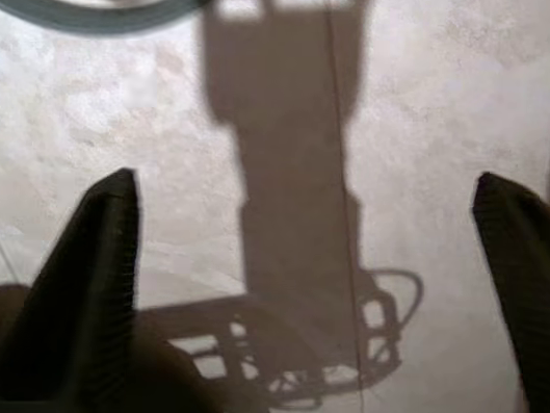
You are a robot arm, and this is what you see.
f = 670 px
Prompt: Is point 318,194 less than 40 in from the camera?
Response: yes

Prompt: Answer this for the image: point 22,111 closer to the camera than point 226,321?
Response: yes

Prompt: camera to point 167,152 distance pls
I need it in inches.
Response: about 21.1 in

